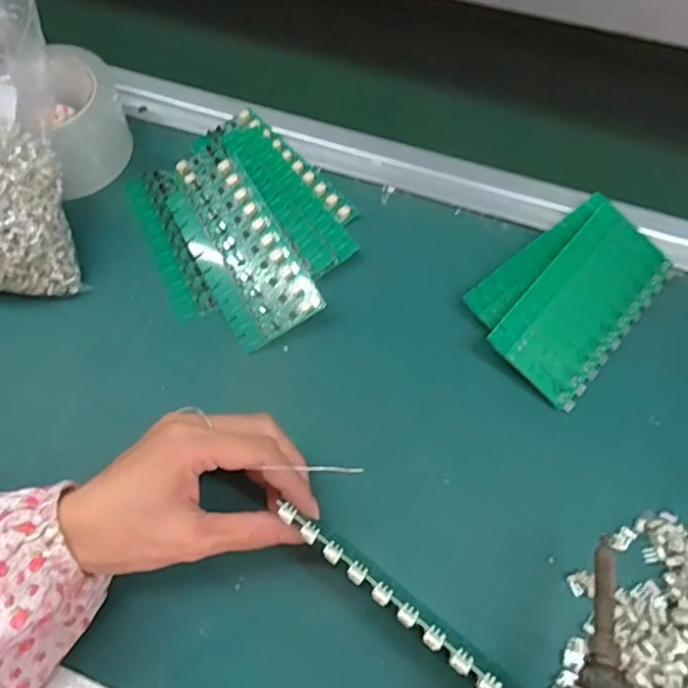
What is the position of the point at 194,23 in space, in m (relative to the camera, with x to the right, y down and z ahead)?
(-0.162, -0.346, 0.581)

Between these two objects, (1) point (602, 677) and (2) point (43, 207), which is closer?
(1) point (602, 677)

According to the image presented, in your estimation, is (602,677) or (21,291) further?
(21,291)

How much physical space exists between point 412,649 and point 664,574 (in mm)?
144

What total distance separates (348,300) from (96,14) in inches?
16.14

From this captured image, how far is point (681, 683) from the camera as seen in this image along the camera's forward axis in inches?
12.27

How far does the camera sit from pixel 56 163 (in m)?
0.365

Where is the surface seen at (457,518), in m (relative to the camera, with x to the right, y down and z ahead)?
(0.066, 0.103, 0.360)

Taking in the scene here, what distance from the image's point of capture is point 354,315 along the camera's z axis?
0.386 metres

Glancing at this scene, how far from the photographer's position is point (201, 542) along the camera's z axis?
0.276 metres

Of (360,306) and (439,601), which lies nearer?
(439,601)

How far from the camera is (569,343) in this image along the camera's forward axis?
1.261 ft

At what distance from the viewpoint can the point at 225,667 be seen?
12.02 inches

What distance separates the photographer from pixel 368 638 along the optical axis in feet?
1.031

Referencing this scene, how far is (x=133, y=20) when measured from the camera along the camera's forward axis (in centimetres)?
54.8

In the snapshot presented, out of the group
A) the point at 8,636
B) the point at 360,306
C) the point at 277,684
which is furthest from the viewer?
the point at 360,306

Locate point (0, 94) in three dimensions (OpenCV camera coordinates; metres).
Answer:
(-0.211, -0.153, 0.322)

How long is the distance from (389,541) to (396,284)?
0.165 m

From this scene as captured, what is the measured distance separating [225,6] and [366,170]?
11.69 inches

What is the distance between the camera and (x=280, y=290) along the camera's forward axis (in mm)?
381

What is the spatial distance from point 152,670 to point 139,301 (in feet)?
0.738

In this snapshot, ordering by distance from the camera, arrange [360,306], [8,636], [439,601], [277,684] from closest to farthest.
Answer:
[8,636] → [277,684] → [439,601] → [360,306]

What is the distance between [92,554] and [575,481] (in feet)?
0.887
